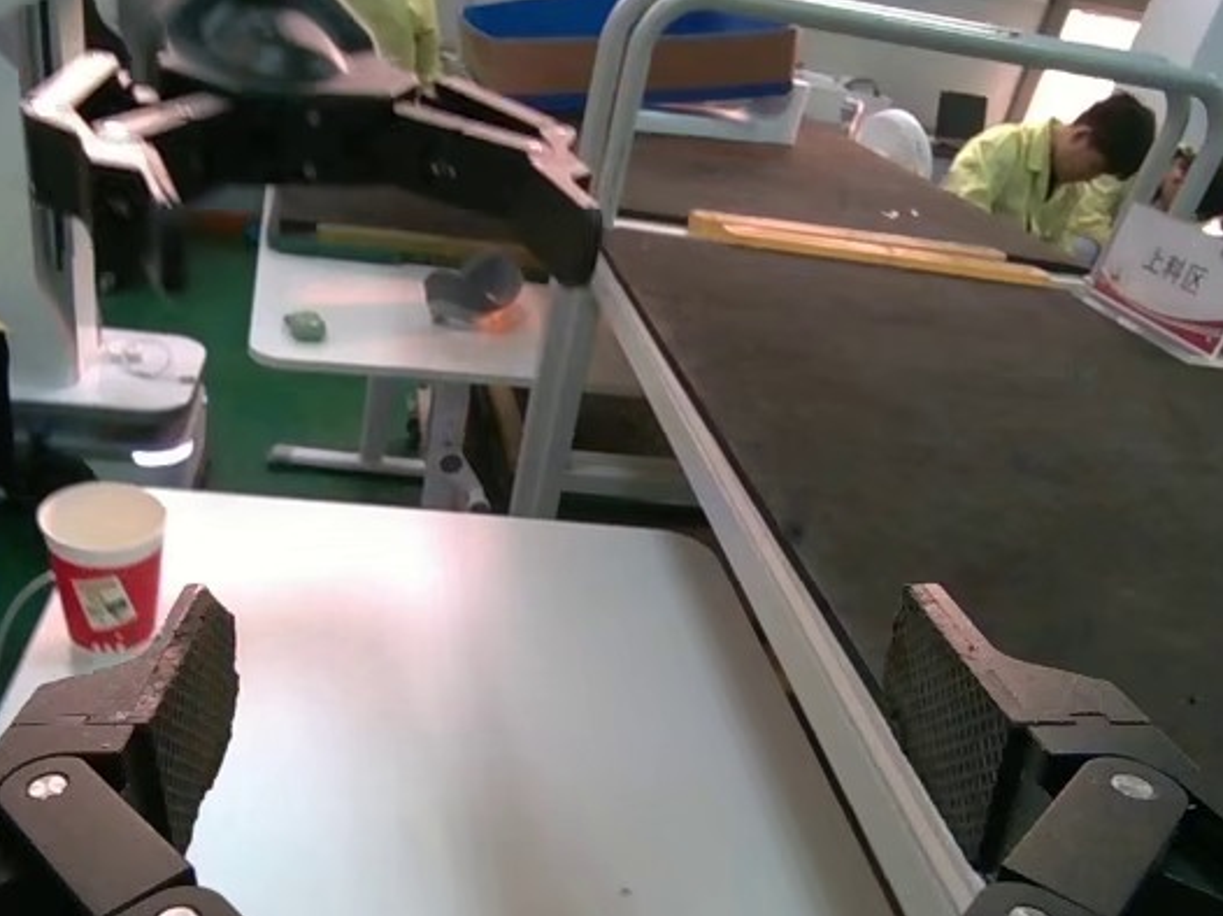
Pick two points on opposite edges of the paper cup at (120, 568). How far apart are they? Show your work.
Physical span ≈ 7.4 cm
Endpoints: (52, 568), (159, 568)
Apparent span = 159 − 52 = 107 px
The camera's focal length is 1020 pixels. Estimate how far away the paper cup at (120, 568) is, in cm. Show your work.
Depth = focal length × physical span ÷ apparent span = 1020 × 7.4 ÷ 107 = 70.5 cm
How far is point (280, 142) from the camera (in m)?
0.297
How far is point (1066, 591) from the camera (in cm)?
59.7
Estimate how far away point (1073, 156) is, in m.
2.818
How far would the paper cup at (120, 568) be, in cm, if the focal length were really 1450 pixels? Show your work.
Depth = focal length × physical span ÷ apparent span = 1450 × 7.4 ÷ 107 = 100.3 cm
